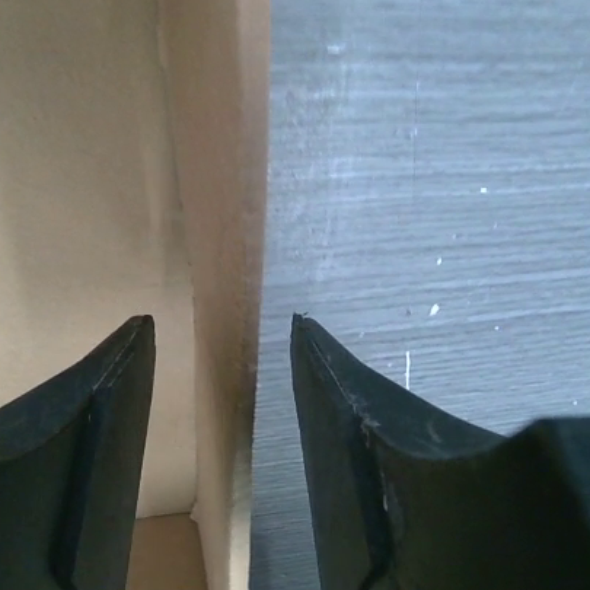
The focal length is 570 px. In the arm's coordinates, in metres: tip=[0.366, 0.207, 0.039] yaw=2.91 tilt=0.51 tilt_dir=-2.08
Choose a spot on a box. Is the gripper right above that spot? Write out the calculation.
Box: pixel (19, 91)
Spot straight below the gripper: (218, 325)
Gap right in the image ~ -0.047 m
Gap up in the image ~ 0.058 m
Image right, in the arm's axes = (cos(yaw), sin(yaw)) = (cos(2.91), sin(2.91)) = (-0.973, 0.230)
Image up, in the arm's axes = (-sin(yaw), cos(yaw)) = (-0.230, -0.973)
Move = gap right * image right + gap up * image up = -0.047 * (-0.973, 0.230) + 0.058 * (-0.230, -0.973) = (0.032, -0.067) m
Target = tip + move = (0.366, 0.207) + (0.032, -0.067) = (0.398, 0.140) m
Distance to move = sqrt(0.032**2 + (-0.067)**2) = 0.074 m
Lined up (within 0.02 m)? 0.074 >= 0.02, so no
